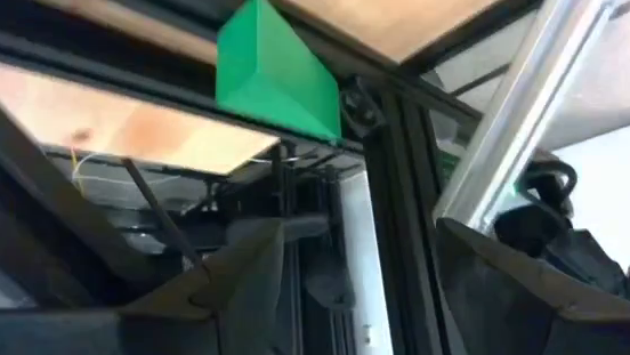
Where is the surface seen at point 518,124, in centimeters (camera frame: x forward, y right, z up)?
(15.0, 8.5, 2.2)

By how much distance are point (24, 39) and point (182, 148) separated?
0.158 m

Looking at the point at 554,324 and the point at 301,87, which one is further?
the point at 301,87

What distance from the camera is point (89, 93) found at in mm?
211

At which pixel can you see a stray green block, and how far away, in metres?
[275,69], 0.132 metres

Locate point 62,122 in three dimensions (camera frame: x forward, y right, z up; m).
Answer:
(0.240, -0.161, 0.035)

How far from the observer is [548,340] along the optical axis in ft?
0.195

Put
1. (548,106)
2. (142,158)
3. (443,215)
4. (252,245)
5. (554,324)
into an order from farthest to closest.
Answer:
1. (142,158)
2. (443,215)
3. (548,106)
4. (252,245)
5. (554,324)

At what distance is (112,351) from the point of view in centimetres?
3.6

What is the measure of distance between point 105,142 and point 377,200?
8.23 inches

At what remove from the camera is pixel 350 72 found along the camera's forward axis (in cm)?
18.0

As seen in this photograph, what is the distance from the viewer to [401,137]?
0.613ft

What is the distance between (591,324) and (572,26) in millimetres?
137

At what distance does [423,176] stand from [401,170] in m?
0.014

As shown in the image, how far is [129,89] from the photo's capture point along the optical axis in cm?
18.4

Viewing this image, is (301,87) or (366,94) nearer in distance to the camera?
(301,87)

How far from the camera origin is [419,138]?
192mm

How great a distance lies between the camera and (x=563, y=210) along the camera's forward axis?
33.8 cm
